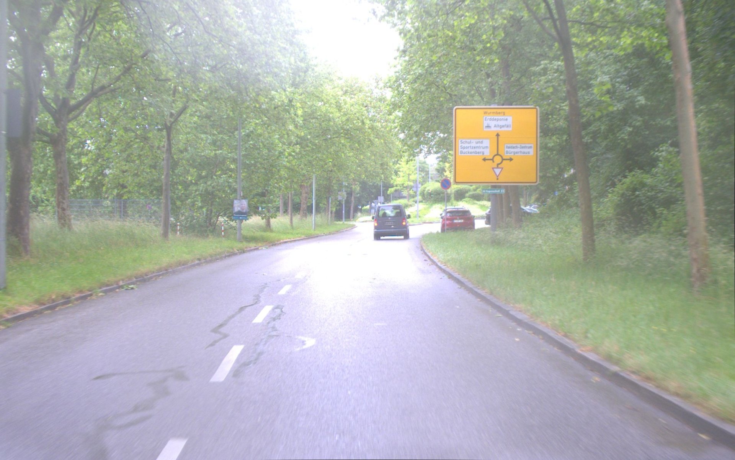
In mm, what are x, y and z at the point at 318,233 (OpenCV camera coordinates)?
(-2826, 507, 79210)

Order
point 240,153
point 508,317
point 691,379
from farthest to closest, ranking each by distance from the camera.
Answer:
point 240,153
point 508,317
point 691,379

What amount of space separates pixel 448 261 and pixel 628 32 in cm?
927

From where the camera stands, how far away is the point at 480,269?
28578 mm

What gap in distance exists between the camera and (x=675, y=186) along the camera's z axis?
33253 mm

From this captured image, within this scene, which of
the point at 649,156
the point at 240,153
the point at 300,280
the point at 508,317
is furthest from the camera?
the point at 240,153

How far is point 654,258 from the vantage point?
78.9 feet

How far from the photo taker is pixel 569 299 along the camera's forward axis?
63.4ft

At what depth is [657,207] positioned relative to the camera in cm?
3298

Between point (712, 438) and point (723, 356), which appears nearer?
point (712, 438)

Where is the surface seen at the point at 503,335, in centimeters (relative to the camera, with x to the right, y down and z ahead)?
(176, 138, 1660)

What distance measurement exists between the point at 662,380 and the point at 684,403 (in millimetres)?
690

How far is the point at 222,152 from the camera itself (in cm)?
5401

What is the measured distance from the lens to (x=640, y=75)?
4199 cm

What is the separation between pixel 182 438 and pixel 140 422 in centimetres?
87

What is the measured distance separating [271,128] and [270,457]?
150 feet

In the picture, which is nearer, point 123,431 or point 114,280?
point 123,431

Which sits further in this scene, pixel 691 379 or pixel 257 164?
pixel 257 164

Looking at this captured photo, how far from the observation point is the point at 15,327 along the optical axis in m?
17.7

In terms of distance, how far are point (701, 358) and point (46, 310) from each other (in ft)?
37.3

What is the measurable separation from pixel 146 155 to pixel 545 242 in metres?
20.9

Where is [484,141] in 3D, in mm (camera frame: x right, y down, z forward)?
(3859, -2700, 42467)

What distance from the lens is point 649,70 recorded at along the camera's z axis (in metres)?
38.8
